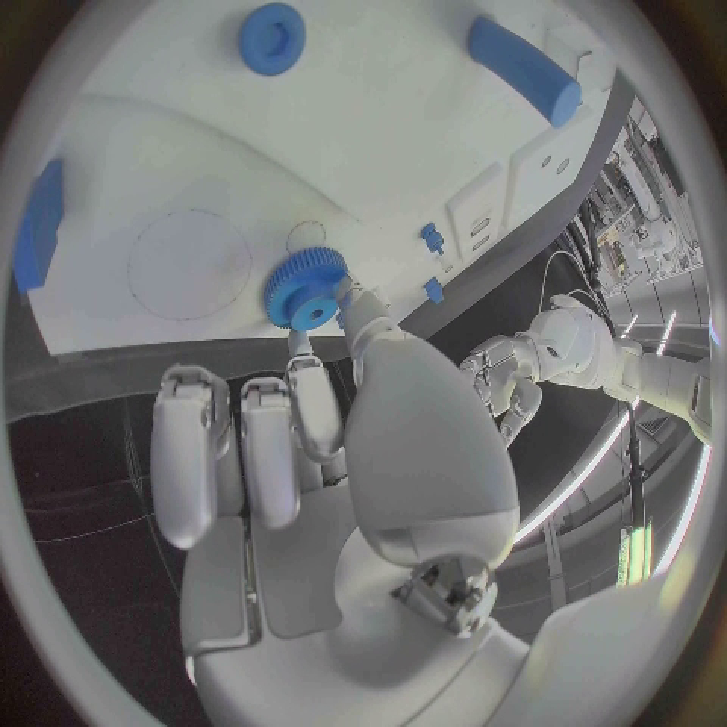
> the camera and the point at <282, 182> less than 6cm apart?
nope
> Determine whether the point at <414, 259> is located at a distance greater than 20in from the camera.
nope
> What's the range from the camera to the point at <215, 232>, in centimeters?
7.1cm
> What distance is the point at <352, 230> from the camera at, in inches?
4.6in
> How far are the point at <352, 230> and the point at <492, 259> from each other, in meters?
0.317m
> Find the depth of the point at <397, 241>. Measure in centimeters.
14.8cm
